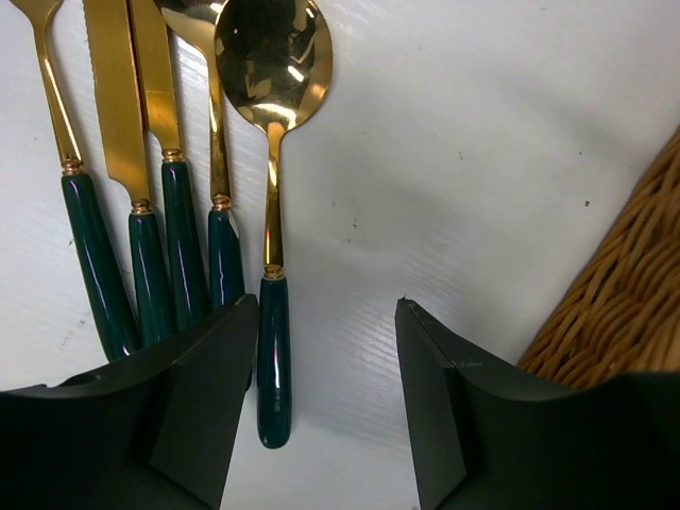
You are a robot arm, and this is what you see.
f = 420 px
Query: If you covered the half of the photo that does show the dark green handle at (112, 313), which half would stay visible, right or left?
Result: right
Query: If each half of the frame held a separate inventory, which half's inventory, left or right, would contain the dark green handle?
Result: left
